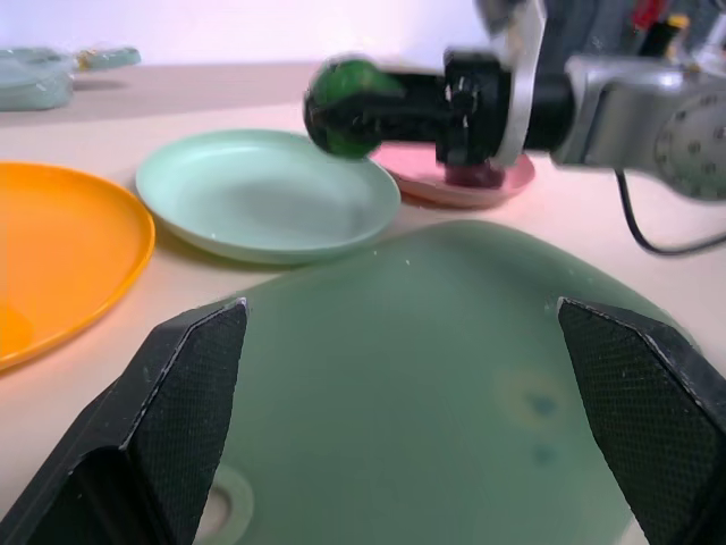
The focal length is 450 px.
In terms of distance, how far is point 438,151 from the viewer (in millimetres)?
269

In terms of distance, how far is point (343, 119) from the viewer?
0.253 m

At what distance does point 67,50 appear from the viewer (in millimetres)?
539

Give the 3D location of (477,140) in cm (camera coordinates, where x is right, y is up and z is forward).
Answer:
(6.5, 7.7, 25.6)

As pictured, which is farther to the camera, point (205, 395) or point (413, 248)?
point (413, 248)

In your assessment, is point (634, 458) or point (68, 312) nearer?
point (634, 458)

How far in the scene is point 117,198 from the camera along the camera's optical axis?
0.989 feet

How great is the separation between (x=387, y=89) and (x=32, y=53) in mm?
467

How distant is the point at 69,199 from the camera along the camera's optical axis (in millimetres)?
304

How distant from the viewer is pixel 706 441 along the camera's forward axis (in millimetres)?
61

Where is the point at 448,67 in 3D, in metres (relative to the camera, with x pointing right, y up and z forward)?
(0.048, 0.116, 0.252)

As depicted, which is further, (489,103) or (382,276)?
(382,276)

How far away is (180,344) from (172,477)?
0.019m

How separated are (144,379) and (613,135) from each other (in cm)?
27.8

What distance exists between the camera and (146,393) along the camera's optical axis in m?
0.062

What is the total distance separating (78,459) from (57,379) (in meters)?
0.178

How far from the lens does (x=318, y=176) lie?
0.395 m
